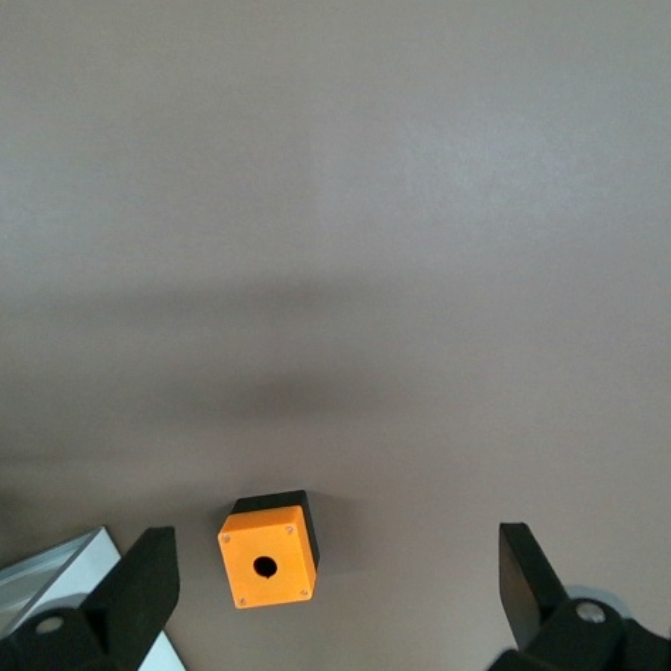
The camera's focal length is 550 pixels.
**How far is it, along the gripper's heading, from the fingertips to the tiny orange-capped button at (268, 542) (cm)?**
30.9

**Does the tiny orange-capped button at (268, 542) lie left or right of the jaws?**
left

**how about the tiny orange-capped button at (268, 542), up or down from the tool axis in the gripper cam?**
down

